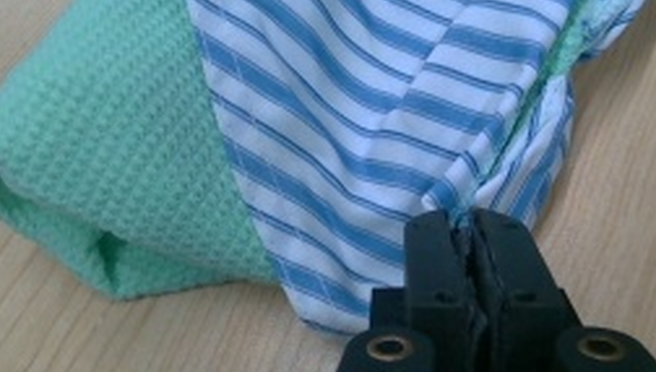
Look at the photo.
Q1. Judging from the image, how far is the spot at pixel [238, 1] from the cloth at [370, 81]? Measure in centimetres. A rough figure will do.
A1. 3 centimetres

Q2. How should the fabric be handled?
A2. Pinch a fold firmly and lift it slowly so it doesn't slip or snag.

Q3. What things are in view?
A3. Green and striped fabric, wooden surface, black gripper

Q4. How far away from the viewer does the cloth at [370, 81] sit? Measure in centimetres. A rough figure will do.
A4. 12 centimetres

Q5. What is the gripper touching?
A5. The gripper's fingertips appear to be at the edge of the blue and white striped fabric.

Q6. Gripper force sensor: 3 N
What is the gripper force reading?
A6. The gripper force sensor reads 3 N.

